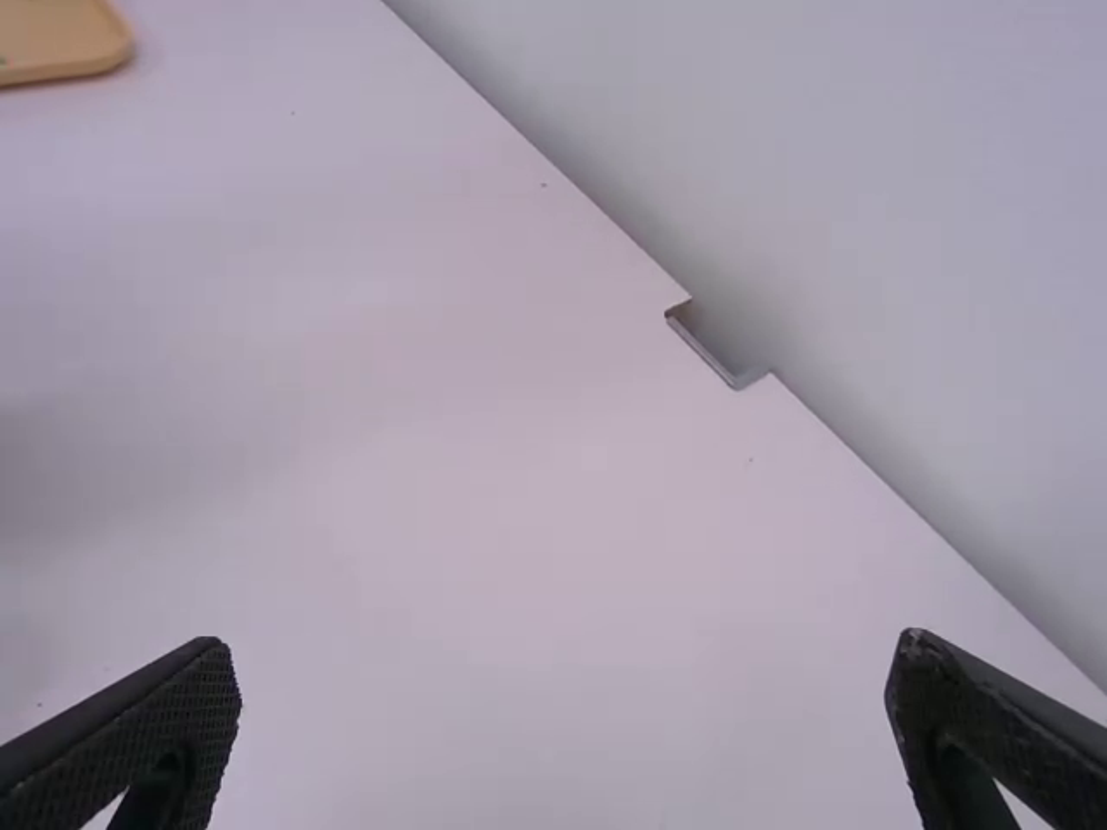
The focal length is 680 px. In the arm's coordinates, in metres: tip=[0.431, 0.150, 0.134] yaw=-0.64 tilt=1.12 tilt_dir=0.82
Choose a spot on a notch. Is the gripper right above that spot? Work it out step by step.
Notch: pixel (713, 351)
Where the gripper would land: (450, 827)
Error right in the image ~ 0.137 m
Error up in the image ~ 0.257 m
Image right, in the arm's axes = (cos(yaw), sin(yaw)) = (cos(-0.64), sin(-0.64)) = (0.802, -0.597)
Image up, in the arm's axes = (-sin(yaw), cos(yaw)) = (0.597, 0.802)
Move = error right * image right + error up * image up = 0.137 * (0.802, -0.597) + 0.257 * (0.597, 0.802) = (0.263, 0.124) m
Goal = tip + move = (0.431, 0.150) + (0.263, 0.124) = (0.694, 0.274) m
Length of the move = sqrt(0.263**2 + 0.124**2) = 0.291 m
Lined up (within 0.02 m)? 0.291 >= 0.02, so no
